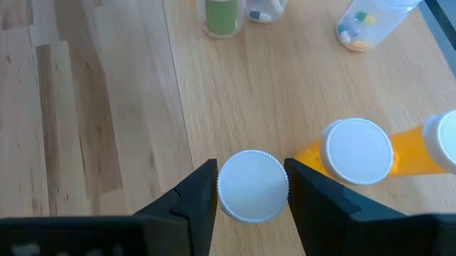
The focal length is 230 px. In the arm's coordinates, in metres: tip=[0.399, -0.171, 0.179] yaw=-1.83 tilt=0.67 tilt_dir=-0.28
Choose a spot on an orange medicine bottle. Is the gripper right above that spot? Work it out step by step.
Orange medicine bottle: at (252, 186)
Going straight down, the gripper lands at: (254, 167)
Gap right in the picture ≈ -0.003 m
Gap up in the picture ≈ -0.010 m
Picture right, in the arm's axes = (cos(yaw), sin(yaw)) = (cos(-1.83), sin(-1.83)) = (-0.256, -0.967)
Picture up, in the arm's axes = (-sin(yaw), cos(yaw)) = (0.967, -0.256)
Move = gap right · picture right + gap up · picture up = -0.003 · (-0.256, -0.967) + (-0.010) · (0.967, -0.256) = (-0.009, 0.005) m
Target = tip + move = (0.399, -0.171) + (-0.009, 0.005) = (0.390, -0.166) m
Distance to move = √((-0.009)² + 0.005²) = 0.010 m
Lined up (within 0.02 m)? 0.010 < 0.02, so yes
